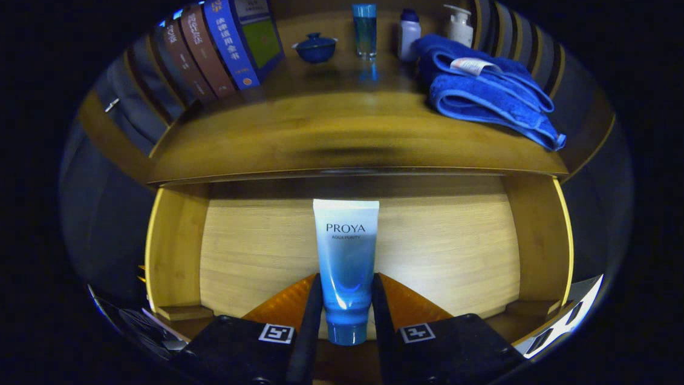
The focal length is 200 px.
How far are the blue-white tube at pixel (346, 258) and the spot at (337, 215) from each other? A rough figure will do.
Roughly 31 mm.
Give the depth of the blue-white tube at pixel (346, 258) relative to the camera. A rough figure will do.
Roughly 115 mm.
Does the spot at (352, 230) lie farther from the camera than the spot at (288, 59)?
No.
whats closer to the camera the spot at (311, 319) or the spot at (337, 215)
The spot at (311, 319).
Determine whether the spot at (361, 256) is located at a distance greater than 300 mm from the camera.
No.
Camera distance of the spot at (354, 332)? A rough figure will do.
Roughly 105 mm.
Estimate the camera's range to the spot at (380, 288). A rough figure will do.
Roughly 113 mm.
